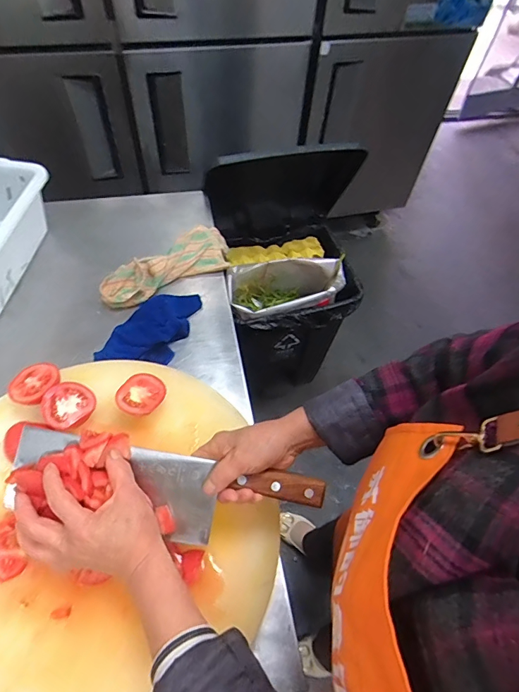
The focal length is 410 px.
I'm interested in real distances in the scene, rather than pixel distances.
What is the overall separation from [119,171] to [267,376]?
0.883 meters

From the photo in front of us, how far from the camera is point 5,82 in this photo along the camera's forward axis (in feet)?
3.916

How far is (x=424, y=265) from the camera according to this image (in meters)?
1.971

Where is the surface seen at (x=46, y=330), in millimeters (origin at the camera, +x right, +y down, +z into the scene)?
(-386, -27, 737)

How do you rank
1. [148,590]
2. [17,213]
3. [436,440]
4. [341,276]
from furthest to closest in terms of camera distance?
[341,276] → [17,213] → [148,590] → [436,440]

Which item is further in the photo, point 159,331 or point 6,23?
point 6,23

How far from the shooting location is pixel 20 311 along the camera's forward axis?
29.83 inches

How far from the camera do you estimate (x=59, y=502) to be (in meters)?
0.394

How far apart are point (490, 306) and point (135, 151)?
5.402ft

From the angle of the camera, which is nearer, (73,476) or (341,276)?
(73,476)

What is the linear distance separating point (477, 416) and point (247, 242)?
94.4cm

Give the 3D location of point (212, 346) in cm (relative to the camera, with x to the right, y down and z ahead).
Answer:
(-8.2, 0.1, 71.2)

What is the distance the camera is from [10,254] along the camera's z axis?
725 mm

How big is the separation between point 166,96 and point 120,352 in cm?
100.6

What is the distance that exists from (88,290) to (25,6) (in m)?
0.895

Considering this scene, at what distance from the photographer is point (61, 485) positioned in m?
0.405

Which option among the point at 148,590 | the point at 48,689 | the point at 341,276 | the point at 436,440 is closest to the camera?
the point at 436,440

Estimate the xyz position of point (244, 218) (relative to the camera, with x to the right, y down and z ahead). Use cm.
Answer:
(-4.4, -36.9, 117.3)

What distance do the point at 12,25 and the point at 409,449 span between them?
1511mm

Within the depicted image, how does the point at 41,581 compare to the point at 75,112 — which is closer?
the point at 41,581

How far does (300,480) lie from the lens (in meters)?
0.451

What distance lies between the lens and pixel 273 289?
1.256 m

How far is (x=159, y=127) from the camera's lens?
4.431 ft
